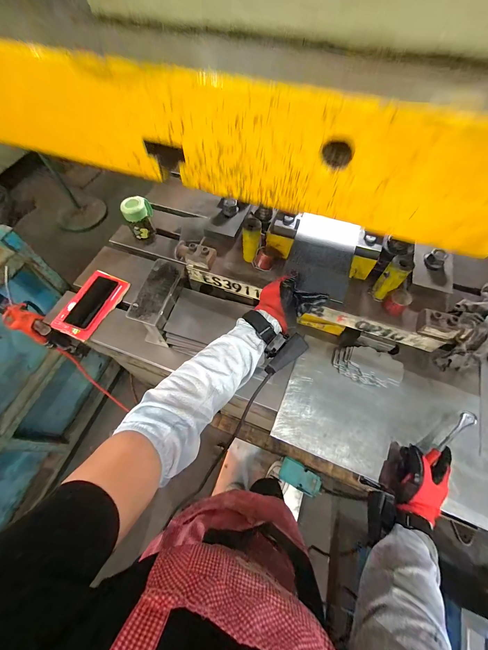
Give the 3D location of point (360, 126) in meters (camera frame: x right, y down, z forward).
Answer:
(0.075, -0.128, 0.168)

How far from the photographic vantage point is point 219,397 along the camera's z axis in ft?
1.146

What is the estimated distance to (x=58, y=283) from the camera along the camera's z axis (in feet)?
3.334

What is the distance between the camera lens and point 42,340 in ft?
2.446

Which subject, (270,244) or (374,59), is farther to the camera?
(270,244)

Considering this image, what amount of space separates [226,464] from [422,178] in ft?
4.482

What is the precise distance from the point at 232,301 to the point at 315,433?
0.364 m

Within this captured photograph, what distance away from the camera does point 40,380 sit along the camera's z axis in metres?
1.063

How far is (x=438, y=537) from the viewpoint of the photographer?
1344 millimetres

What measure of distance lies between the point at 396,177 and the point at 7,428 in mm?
1386

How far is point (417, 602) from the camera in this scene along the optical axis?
31.7 cm

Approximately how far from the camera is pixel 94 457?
0.253 m

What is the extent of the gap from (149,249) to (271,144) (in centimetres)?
76.5

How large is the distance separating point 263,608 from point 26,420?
1337 millimetres

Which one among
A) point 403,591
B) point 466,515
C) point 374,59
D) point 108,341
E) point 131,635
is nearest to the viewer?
point 131,635

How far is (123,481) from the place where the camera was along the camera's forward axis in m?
0.232

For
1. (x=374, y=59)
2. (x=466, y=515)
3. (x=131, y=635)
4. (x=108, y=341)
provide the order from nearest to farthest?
(x=131, y=635) < (x=374, y=59) < (x=466, y=515) < (x=108, y=341)

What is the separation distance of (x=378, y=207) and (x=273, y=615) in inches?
13.19

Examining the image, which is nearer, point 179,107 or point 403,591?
point 179,107

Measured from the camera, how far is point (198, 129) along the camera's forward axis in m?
0.208

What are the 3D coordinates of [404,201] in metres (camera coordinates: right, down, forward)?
(0.121, -0.094, 0.197)

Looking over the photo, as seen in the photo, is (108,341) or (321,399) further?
(108,341)

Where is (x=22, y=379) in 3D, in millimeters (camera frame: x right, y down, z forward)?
(-855, 211, 1004)
